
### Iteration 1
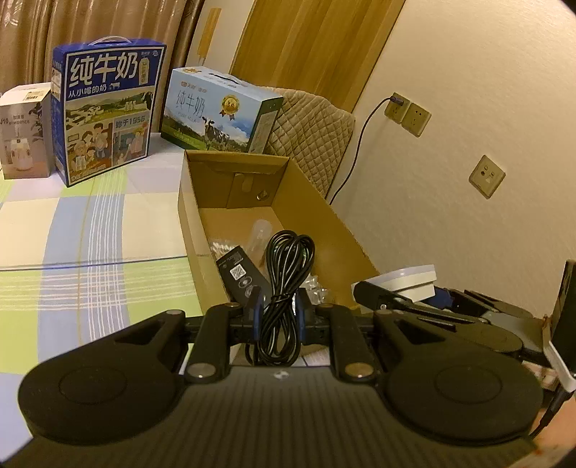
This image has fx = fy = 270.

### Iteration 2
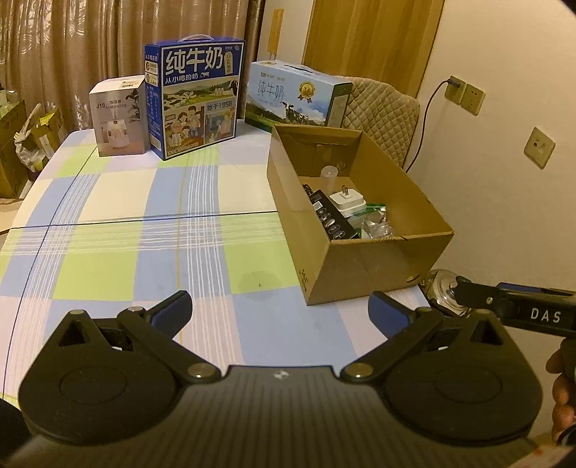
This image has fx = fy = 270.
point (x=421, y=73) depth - 0.825 m
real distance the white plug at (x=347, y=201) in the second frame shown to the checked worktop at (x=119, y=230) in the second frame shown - 0.426 m
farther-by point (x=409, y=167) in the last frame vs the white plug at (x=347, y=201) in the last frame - 0.517 m
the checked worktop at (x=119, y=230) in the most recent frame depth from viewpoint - 0.423 m
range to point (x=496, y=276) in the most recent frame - 0.645 m
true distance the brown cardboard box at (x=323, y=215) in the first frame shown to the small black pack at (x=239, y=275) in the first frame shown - 0.193 m
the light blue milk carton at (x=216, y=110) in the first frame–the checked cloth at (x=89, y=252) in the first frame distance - 0.415 m
